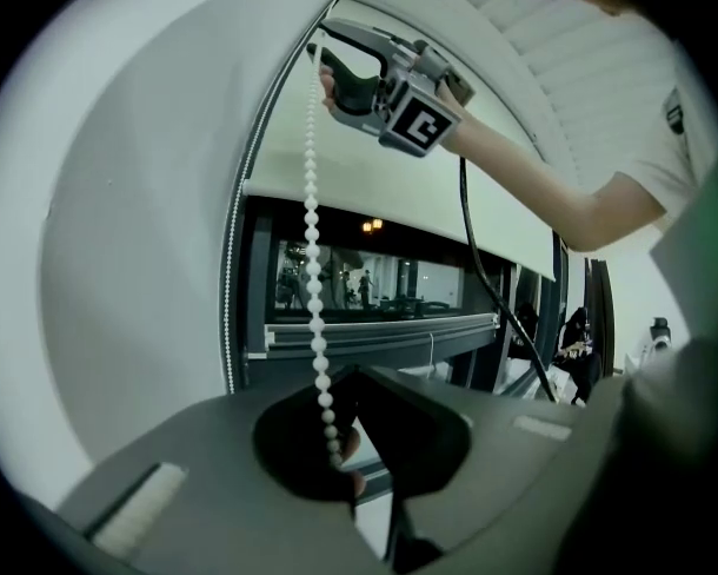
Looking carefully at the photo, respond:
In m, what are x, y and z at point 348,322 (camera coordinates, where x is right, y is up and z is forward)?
(-0.019, -0.067, 0.335)

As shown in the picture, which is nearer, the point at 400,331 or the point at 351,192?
the point at 351,192

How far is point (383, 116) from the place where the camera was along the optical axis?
0.443ft

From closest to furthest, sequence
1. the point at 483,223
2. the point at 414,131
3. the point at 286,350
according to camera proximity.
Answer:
the point at 414,131 → the point at 286,350 → the point at 483,223

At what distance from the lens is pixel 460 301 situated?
1.590 feet

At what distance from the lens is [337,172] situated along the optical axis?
0.774 feet

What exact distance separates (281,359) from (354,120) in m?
0.349

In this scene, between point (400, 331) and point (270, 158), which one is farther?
point (400, 331)

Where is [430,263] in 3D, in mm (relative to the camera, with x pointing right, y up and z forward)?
(181, 61, 431)

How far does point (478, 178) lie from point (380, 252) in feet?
1.200

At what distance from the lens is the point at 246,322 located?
0.246 metres

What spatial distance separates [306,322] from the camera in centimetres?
29.9

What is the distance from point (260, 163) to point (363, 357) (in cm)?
36.1

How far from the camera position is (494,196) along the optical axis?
0.429 metres

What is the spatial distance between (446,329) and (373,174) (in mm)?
393

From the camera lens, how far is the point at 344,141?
0.779ft

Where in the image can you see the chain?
(312, 251)

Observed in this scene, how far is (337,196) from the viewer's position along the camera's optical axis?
23.9 centimetres
